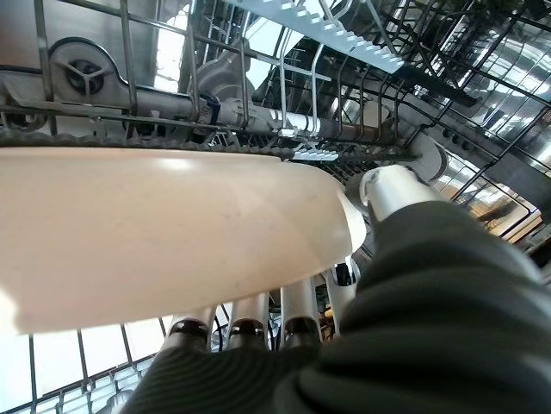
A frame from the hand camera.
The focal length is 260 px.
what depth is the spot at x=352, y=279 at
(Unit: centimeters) Approximately 10.6 cm
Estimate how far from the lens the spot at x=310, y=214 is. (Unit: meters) Approximately 0.100 m
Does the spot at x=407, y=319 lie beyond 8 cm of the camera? No
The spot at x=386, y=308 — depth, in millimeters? Approximately 47 mm
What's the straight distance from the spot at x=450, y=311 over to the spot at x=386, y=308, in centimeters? Approximately 1.0 cm
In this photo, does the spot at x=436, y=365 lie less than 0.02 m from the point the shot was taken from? No
